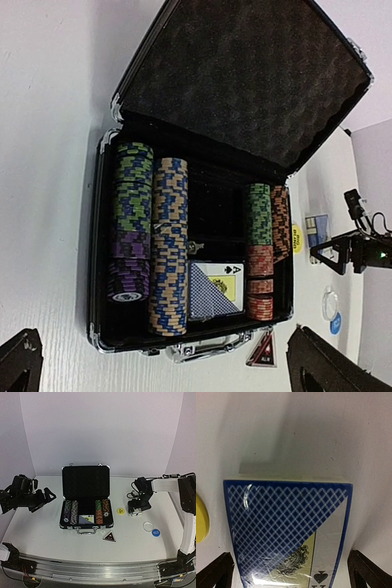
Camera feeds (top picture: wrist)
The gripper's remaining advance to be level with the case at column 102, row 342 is 3.6 inches.
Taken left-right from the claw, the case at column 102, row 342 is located 2.2 inches to the left.
